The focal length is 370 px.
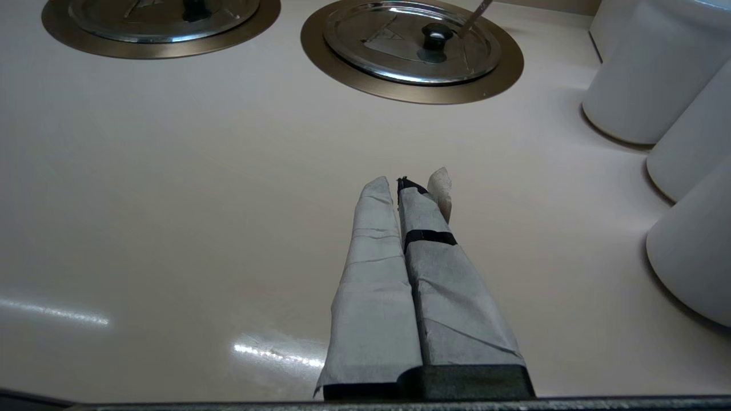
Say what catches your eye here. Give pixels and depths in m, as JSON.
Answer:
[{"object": "lid", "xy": [389, 55], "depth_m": 0.448}]

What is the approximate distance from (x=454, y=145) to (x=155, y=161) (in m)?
0.272

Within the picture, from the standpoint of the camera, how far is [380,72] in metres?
0.421

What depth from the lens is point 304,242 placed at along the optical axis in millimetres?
277

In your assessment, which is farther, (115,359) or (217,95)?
(217,95)

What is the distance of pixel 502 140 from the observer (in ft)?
1.234

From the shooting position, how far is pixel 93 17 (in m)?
0.438

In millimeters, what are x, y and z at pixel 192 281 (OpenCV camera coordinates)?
(-119, 51, 248)

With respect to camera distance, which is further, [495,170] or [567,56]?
[567,56]

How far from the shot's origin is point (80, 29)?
1.394 ft

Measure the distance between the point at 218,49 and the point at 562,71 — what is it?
0.428 m

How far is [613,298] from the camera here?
274mm

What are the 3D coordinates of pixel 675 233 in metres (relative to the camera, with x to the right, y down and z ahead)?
(0.229, 0.020, 0.272)

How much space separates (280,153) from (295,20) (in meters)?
0.254

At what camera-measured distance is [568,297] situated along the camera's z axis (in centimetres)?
27.1

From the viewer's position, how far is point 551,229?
1.020ft

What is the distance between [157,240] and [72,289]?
0.057 meters

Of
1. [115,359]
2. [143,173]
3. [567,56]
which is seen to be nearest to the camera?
[115,359]
